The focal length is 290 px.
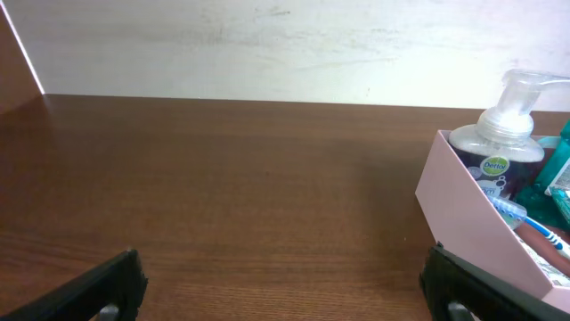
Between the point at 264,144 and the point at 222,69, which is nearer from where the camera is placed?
the point at 264,144

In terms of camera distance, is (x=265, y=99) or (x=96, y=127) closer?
(x=96, y=127)

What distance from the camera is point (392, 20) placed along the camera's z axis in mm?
520

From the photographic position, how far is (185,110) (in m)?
0.570

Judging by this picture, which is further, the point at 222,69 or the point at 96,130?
the point at 222,69

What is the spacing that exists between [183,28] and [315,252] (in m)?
0.483

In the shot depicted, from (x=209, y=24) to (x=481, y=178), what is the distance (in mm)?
503

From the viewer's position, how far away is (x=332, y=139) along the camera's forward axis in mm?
482

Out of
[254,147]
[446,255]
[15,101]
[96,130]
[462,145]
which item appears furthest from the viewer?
[15,101]

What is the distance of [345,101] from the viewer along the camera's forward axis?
61.0cm

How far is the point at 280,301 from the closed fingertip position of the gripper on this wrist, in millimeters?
175

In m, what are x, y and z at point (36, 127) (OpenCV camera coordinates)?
(-0.439, -0.060, 0.503)

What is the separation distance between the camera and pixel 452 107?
23.78 inches

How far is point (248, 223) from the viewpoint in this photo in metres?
0.322

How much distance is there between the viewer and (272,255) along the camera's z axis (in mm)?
287

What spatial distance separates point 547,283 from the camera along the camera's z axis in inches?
6.64

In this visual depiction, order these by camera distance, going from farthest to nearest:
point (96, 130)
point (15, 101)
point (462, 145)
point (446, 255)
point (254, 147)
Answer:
point (15, 101) → point (96, 130) → point (254, 147) → point (462, 145) → point (446, 255)

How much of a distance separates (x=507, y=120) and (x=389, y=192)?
0.497 feet

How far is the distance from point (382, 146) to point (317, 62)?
21.8 centimetres

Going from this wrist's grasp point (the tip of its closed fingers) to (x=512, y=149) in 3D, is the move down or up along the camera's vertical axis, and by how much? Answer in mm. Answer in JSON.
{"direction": "up", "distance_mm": 45}

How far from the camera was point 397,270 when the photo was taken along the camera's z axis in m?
0.275

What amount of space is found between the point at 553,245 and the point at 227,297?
30.7 cm

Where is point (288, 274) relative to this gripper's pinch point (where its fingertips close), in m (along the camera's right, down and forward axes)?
(0.003, 0.072, 0.174)

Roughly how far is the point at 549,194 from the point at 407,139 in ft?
0.690

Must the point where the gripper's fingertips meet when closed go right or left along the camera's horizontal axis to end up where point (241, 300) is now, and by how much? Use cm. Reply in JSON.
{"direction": "left", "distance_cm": 3.7}

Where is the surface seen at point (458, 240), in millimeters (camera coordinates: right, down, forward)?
(159, 73, 264)

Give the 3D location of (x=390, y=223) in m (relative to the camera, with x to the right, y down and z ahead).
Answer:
(0.118, 0.070, 0.327)
